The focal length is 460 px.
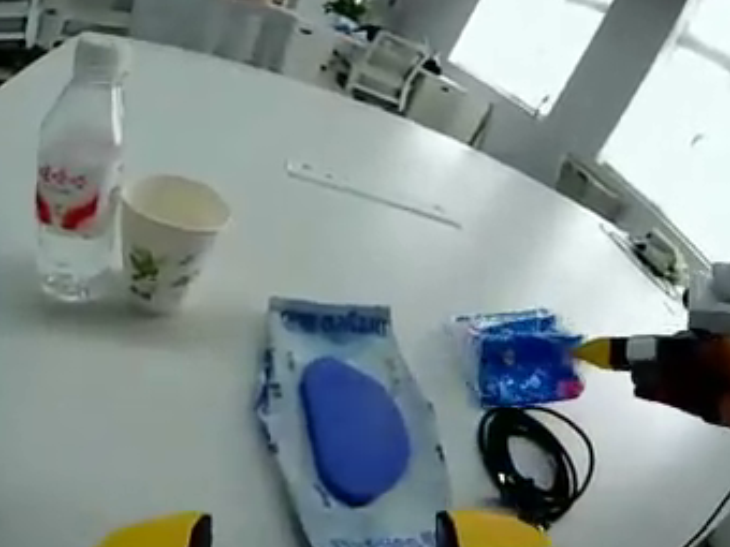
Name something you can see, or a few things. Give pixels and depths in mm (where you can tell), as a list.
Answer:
- black cable [535, 455]
- wipes pack [348, 430]: 280 mm

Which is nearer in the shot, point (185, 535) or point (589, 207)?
point (185, 535)

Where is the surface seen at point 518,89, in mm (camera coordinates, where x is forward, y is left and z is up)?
(3662, -1379, 1656)

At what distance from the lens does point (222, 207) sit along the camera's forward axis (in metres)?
0.293

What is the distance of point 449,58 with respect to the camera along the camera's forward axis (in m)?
4.496

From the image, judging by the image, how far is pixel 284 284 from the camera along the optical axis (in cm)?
38.9

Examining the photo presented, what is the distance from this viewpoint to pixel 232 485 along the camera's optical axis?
0.224 m

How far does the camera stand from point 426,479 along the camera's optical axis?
281mm

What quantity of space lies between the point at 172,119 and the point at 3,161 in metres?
0.268

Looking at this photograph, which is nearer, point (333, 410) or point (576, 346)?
point (333, 410)

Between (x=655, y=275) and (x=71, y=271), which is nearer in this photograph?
(x=71, y=271)

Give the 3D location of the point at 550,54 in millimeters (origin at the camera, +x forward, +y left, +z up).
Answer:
(3364, -1615, 1902)

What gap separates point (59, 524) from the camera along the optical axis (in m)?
0.157

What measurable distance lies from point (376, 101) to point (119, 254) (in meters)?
3.390

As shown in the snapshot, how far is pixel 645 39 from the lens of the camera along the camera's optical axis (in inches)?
96.52

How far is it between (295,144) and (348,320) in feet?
1.346

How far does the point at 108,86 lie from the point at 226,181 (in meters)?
0.291

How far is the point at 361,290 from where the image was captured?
1.431 feet
